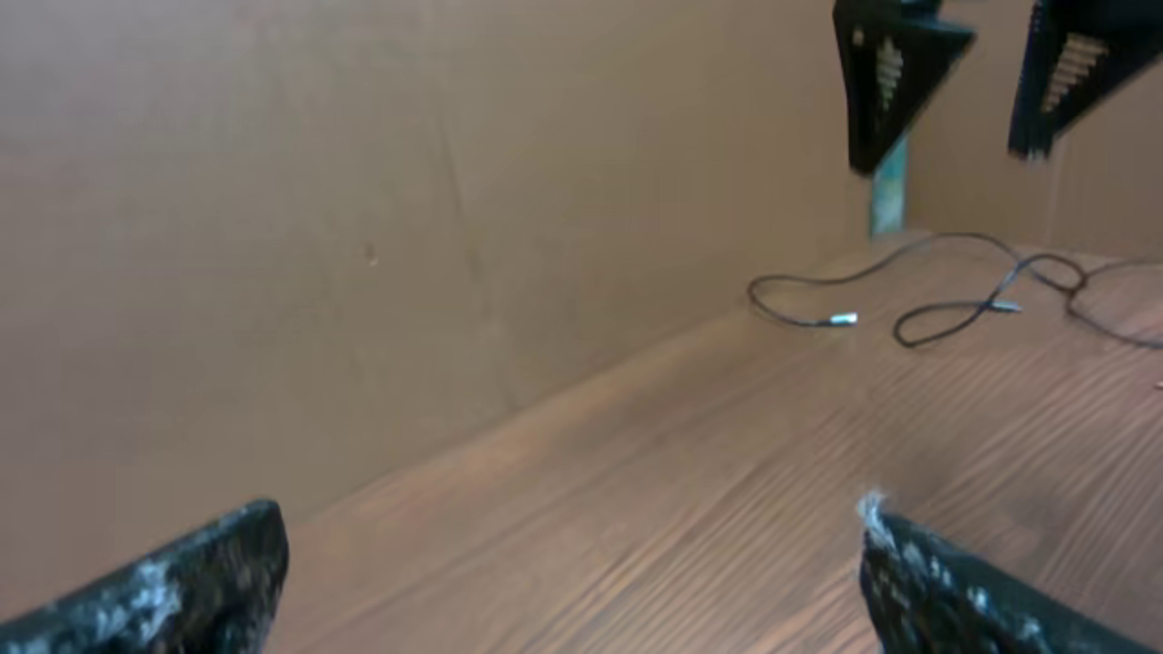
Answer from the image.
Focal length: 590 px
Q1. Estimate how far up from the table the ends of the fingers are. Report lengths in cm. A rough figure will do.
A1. 29

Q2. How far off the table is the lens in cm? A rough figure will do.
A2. 36

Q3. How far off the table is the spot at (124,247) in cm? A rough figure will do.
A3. 29

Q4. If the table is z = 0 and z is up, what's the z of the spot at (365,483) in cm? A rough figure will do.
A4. 0

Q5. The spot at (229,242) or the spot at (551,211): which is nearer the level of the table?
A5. spot at (551,211)

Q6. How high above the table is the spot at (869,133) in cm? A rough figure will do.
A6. 30

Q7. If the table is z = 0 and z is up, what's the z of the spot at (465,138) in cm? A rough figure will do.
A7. 30

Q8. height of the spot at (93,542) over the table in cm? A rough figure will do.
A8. 7

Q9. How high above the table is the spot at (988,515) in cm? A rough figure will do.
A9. 0

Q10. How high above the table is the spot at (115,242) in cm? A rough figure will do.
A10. 29

